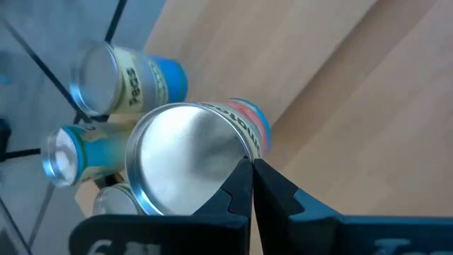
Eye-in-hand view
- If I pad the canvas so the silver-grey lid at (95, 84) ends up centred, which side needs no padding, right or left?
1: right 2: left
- 1
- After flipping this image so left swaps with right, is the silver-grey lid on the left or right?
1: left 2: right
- 2
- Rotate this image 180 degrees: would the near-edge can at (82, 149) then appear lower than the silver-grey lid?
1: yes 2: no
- 2
